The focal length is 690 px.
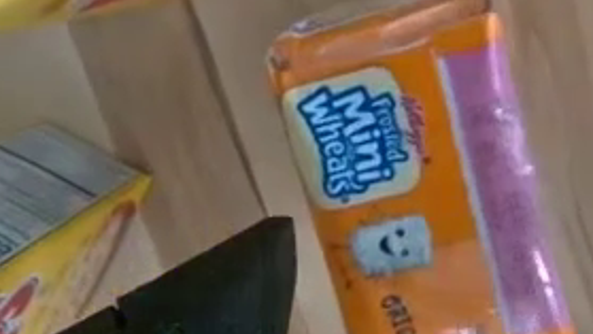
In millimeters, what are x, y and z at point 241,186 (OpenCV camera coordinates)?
(-18, 7, 258)

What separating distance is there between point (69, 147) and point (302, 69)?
0.157m

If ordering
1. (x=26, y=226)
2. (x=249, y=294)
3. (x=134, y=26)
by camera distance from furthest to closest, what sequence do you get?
(x=134, y=26), (x=26, y=226), (x=249, y=294)

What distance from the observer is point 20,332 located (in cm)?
21.4

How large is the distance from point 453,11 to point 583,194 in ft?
0.501

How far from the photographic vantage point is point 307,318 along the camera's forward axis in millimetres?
269

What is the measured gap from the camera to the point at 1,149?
0.230m

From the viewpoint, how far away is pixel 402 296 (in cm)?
12.5

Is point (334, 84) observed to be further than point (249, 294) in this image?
Yes

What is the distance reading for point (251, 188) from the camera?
258mm

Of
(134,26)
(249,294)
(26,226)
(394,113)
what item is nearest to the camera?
(249,294)

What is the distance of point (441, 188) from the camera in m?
0.118

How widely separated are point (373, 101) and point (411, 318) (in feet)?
0.133

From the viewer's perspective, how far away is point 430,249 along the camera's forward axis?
121 mm

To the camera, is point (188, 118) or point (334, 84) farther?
point (188, 118)

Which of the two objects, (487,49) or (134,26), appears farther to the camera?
(134,26)

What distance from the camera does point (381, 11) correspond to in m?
0.116

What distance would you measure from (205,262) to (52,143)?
17.2 cm

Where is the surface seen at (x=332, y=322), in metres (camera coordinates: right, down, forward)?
(0.015, 0.058, 0.267)

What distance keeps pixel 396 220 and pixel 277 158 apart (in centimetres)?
13.5

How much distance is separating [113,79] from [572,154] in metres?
0.163

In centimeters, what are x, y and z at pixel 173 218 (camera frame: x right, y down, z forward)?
(-4.3, 1.8, 26.6)

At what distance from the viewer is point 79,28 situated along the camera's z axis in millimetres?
252
